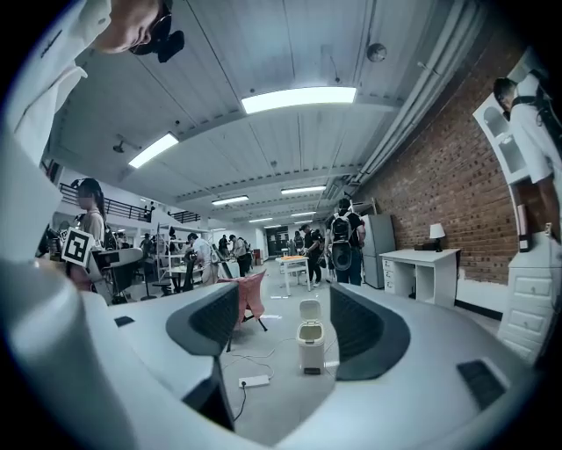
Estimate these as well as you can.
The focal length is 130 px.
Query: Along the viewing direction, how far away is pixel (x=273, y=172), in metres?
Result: 3.27 m
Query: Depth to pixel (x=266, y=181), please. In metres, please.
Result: 3.39 m
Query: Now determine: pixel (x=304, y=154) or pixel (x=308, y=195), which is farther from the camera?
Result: pixel (x=308, y=195)
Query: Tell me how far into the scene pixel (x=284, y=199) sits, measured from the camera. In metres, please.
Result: 4.68 m
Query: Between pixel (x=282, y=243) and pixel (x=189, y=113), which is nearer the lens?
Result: pixel (x=189, y=113)
